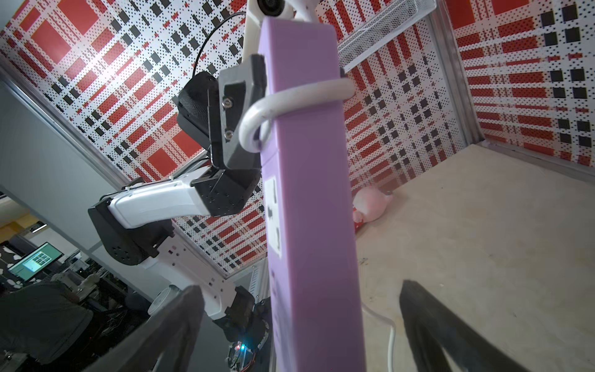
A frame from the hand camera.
TCP correction for the purple power strip ... right by 4 millimetres, up by 33 millimetres
the purple power strip observed depth ... 83 millimetres
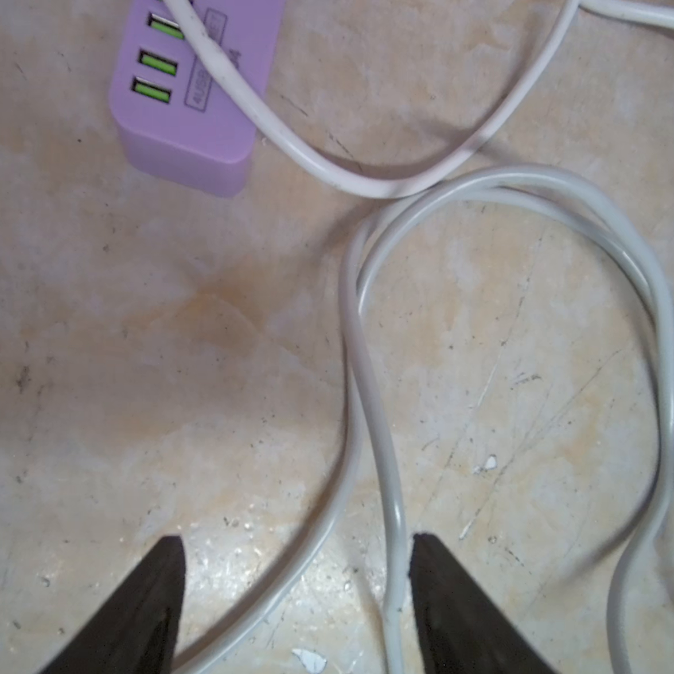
TCP correction for the purple power strip ... left by 37 millimetres, up by 86 millimetres
the purple power strip observed depth ... 132 millimetres
